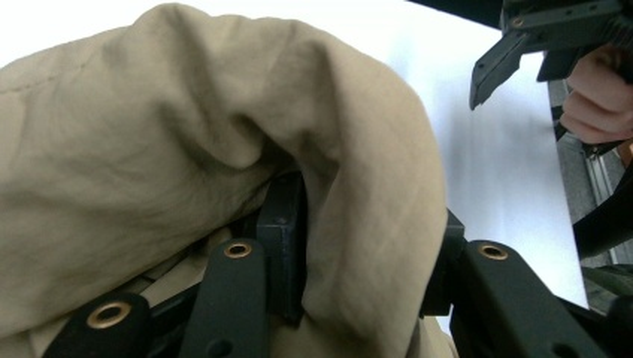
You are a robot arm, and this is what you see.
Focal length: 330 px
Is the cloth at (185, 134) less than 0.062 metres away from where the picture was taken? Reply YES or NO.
NO

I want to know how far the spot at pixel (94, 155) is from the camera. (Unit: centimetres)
8.3 centimetres

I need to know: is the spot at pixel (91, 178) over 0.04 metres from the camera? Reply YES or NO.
YES

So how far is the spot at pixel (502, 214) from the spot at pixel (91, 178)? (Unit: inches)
10.2 inches

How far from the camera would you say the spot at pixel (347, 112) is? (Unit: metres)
0.071 metres

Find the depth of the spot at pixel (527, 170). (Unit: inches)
10.7 inches

